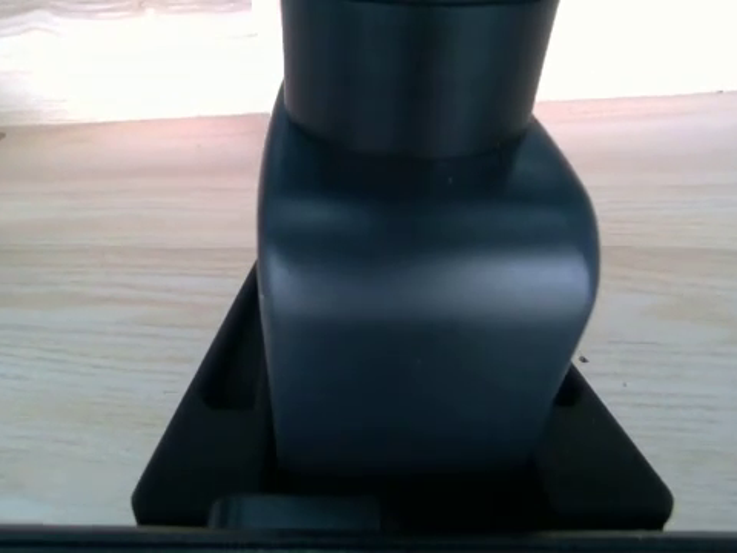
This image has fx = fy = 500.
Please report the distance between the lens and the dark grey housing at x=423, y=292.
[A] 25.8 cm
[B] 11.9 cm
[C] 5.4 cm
[C] 5.4 cm

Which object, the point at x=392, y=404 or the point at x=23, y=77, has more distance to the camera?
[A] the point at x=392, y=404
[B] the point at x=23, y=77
[B] the point at x=23, y=77

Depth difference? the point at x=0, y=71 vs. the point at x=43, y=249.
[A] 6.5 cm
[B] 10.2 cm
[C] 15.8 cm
[C] 15.8 cm

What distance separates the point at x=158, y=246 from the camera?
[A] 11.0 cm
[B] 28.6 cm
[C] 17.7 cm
[B] 28.6 cm

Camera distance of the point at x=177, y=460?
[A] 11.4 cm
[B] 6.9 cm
[B] 6.9 cm

